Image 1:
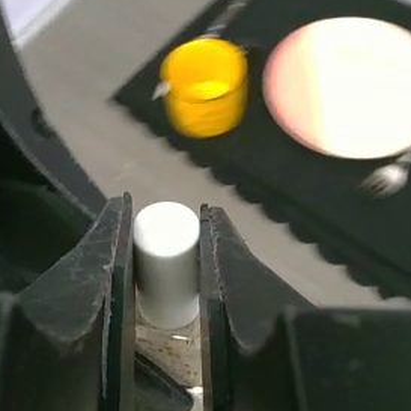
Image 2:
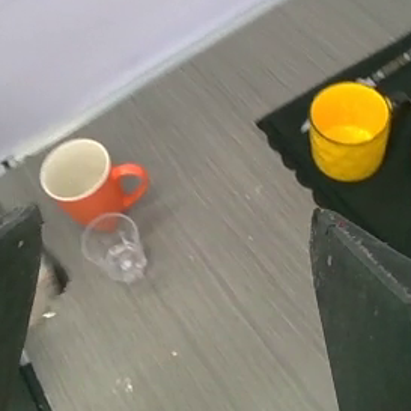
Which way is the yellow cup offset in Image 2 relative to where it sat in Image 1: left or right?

right

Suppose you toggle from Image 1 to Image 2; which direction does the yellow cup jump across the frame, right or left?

right

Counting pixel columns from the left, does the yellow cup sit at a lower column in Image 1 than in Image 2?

yes

